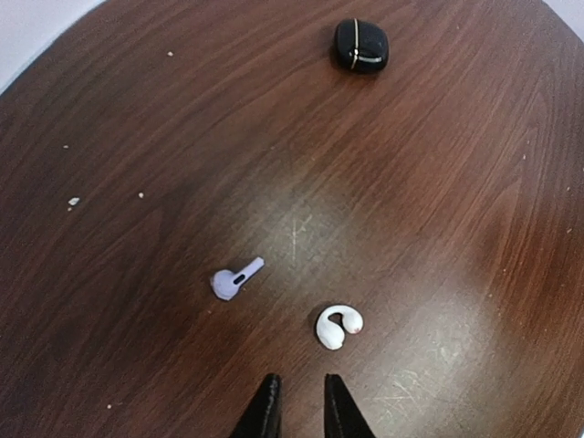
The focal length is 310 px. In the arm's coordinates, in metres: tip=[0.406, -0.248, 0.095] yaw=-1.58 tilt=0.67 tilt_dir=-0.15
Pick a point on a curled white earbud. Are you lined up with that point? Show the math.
Curled white earbud: at (331, 335)
Where the gripper would land, going straight down: (287, 349)
Error right in the image ≈ 0.025 m
Error up in the image ≈ 0.009 m
Image right, in the arm's axes = (cos(yaw), sin(yaw)) = (cos(-1.58), sin(-1.58)) = (-0.009, -1.000)
Image up, in the arm's axes = (-sin(yaw), cos(yaw)) = (1.000, -0.009)
Move = error right × image right + error up × image up = 0.025 × (-0.009, -1.000) + 0.009 × (1.000, -0.009) = (0.009, -0.025) m
Goal = tip + move = (0.406, -0.248) + (0.009, -0.025) = (0.415, -0.273) m
Length of the move = √(0.009² + (-0.025)²) = 0.027 m
Lined up (within 0.02 m)? 0.027 ≥ 0.02, so no
